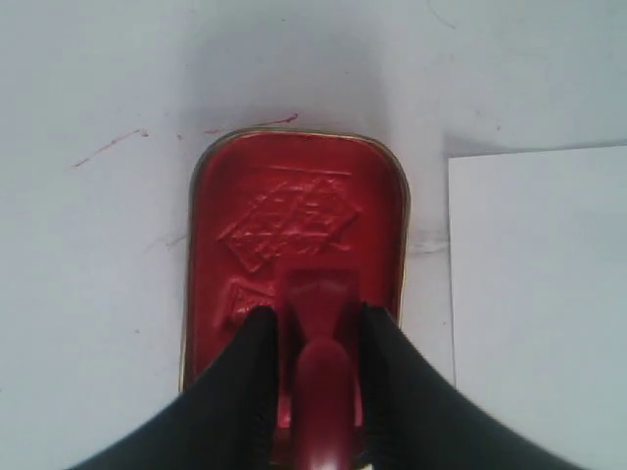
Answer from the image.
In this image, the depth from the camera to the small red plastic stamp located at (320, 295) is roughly 0.116 meters.
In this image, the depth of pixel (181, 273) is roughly 0.206 meters.
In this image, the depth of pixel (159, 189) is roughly 0.205 meters.
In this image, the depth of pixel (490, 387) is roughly 0.209 meters.
